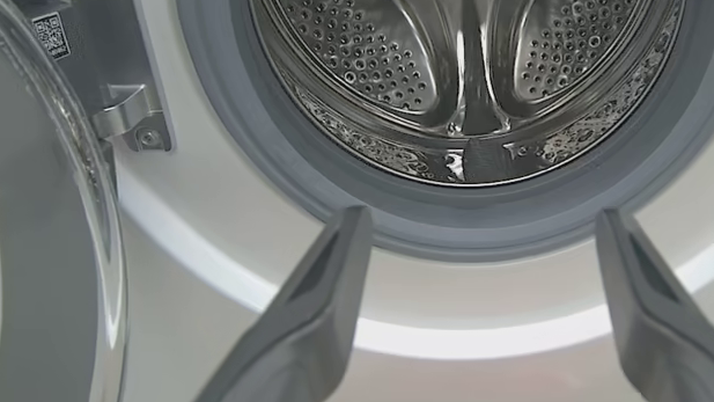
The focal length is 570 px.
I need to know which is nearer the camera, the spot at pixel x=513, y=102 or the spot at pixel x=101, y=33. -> the spot at pixel x=101, y=33
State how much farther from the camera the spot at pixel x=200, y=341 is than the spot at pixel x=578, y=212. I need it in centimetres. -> 6.4 cm
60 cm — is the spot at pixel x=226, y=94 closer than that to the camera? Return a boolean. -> true
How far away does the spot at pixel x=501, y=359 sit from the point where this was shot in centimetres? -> 37.4 cm
